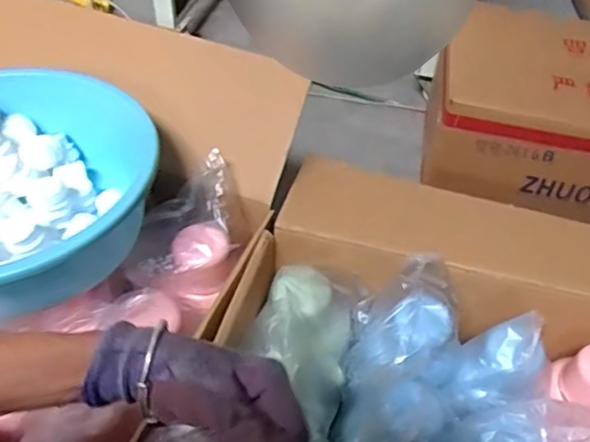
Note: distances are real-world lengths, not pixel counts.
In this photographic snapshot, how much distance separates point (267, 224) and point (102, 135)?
10.90 inches

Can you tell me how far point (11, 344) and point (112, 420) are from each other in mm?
272

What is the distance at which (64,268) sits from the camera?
2.062 feet

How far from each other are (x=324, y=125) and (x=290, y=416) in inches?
51.47

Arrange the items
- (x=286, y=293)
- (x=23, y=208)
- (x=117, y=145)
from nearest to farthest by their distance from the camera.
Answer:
(x=286, y=293)
(x=23, y=208)
(x=117, y=145)

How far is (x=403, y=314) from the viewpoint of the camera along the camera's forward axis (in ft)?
2.317

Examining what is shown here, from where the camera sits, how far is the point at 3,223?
2.342 ft

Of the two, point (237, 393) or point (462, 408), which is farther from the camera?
point (462, 408)

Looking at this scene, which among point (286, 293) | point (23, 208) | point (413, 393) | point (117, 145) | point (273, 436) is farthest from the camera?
point (117, 145)

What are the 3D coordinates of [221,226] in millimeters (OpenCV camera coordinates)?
(-100, 9, 800)

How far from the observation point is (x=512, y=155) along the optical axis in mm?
1101

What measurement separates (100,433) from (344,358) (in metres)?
0.308

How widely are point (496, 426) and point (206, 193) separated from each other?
0.487 m

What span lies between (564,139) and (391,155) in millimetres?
564

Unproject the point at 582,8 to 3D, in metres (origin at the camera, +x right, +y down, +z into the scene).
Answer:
(1.060, -0.784, 2.045)

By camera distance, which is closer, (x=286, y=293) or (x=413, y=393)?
(x=413, y=393)

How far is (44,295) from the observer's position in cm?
65.7

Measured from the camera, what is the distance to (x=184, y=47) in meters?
0.930

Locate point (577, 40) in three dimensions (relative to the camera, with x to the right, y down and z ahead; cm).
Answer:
(61.6, -39.4, 120.5)

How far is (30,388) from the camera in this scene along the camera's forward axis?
0.368 m

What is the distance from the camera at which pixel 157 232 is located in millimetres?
823

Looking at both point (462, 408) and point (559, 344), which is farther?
point (559, 344)

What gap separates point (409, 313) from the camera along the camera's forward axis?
2.314ft
